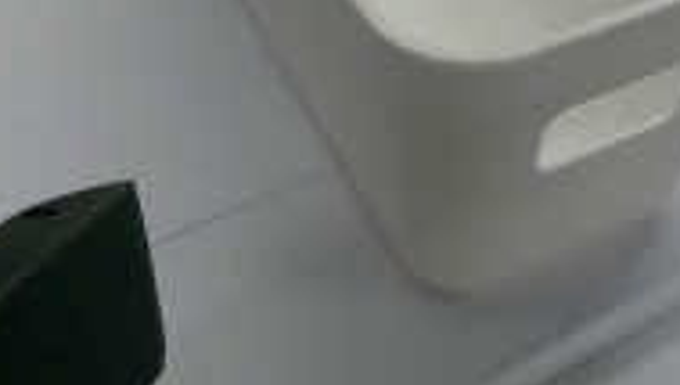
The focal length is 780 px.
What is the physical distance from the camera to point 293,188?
0.804ft

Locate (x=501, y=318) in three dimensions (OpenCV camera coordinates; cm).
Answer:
(4.4, 3.4, 20.9)

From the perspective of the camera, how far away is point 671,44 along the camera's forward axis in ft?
0.491

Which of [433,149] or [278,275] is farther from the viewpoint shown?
[278,275]

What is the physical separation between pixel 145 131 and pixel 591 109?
0.466 ft

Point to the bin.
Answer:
[498, 44]

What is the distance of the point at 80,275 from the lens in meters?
0.081

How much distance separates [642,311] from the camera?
204 millimetres

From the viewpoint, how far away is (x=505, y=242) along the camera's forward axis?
7.52 inches

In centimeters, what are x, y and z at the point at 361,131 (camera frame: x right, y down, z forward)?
(0.6, -1.5, 19.6)

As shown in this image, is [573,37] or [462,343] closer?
[573,37]

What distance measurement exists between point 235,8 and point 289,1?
9.1 cm

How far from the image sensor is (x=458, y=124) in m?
0.148

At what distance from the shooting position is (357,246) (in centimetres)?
22.9

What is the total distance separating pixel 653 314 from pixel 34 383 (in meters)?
0.173

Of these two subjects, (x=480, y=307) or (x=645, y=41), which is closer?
(x=645, y=41)

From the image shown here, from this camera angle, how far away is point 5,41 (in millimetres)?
299

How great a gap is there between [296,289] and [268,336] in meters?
0.016
